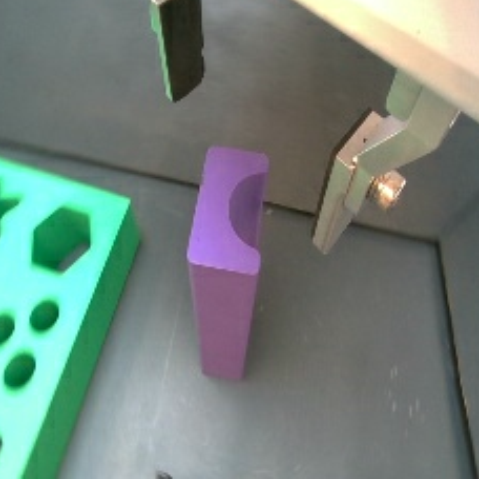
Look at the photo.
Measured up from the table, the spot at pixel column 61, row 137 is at 0.7 in.
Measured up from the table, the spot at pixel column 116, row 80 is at 2.4 in.
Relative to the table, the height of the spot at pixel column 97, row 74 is 2.4 in.
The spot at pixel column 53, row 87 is 1.9 in above the table.
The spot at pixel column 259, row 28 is 4.1 in above the table.
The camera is 11.4 in above the table.
